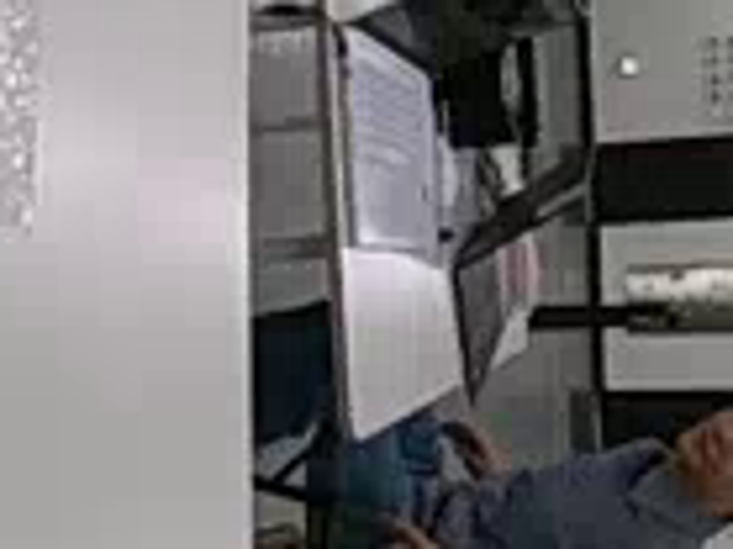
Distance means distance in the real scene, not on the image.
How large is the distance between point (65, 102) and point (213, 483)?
228mm

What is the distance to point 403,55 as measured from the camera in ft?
4.632

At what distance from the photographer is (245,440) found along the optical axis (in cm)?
65.4

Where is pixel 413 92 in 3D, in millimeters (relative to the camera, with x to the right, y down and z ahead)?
(60, -238, 1477)

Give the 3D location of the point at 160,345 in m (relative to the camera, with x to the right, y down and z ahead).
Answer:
(-0.101, 0.034, 0.561)

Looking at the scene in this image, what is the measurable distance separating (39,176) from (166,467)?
170 mm

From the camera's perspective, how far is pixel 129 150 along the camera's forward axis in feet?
1.757

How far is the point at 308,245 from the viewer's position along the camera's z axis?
4.488 ft

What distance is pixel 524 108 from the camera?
170.4 centimetres

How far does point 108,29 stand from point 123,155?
0.059m

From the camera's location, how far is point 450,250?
1640 millimetres

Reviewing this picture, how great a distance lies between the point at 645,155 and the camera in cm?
698.8

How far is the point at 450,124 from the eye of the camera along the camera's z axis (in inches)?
66.33

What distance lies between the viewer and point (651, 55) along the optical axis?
22.786 ft

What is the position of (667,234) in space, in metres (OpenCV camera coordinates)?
(1.823, -0.250, 7.000)
